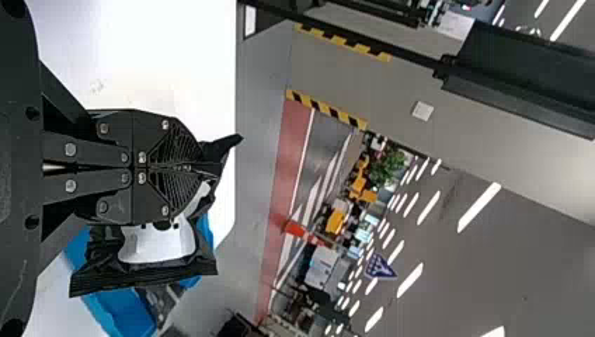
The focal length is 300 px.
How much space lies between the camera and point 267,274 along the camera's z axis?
5.717 metres

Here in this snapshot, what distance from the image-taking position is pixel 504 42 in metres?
1.292

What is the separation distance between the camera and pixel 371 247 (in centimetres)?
961.8

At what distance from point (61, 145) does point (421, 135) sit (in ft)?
8.305

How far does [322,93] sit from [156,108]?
2269 mm

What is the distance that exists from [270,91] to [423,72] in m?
1.201

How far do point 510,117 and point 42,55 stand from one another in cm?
241.0

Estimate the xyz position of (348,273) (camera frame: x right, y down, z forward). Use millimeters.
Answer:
(1428, 2973, 8514)

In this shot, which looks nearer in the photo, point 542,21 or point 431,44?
point 431,44

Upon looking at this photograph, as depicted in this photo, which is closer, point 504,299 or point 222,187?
point 222,187

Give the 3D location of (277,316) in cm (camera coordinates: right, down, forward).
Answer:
(-50.5, 365.2, 738.8)

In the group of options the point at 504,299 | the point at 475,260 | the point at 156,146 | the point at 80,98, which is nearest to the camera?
the point at 156,146

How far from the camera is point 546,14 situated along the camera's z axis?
215.80 inches

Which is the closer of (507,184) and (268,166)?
(507,184)

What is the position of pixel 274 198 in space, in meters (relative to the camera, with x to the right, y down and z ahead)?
(-0.316, 0.422, 4.097)

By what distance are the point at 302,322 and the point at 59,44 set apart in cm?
842.8

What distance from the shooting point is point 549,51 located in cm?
124.7

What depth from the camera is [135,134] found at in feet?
0.516

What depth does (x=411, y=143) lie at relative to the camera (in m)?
2.483

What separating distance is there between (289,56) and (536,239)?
9.609 ft

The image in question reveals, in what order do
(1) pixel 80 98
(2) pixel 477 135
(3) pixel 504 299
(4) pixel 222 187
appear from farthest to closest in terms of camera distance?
1. (3) pixel 504 299
2. (2) pixel 477 135
3. (4) pixel 222 187
4. (1) pixel 80 98

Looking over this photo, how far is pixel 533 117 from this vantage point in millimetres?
1424

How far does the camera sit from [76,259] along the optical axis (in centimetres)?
37.6
